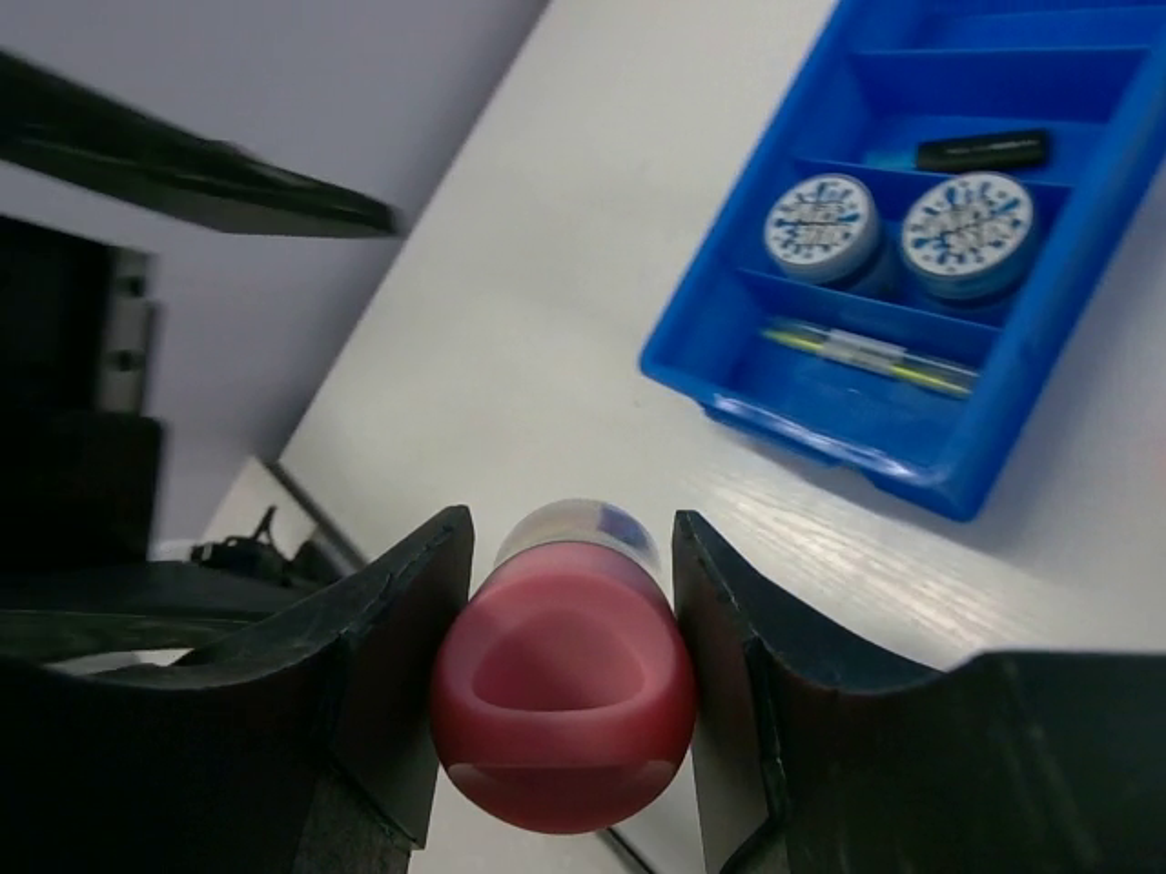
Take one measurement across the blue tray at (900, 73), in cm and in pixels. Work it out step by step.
Physical size ≈ 20.6 cm
Edges: (772, 122), (1092, 289)
Size in pixels = √((1092 - 772)² + (289 - 122)²) = 361 px
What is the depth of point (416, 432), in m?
0.690
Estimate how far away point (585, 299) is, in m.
0.619
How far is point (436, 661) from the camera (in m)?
0.102
